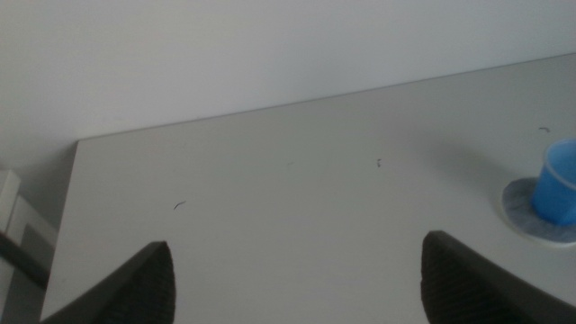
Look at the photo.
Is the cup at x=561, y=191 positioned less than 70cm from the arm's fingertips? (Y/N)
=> Y
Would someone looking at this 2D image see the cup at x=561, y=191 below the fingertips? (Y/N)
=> N
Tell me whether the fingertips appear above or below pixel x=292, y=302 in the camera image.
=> above
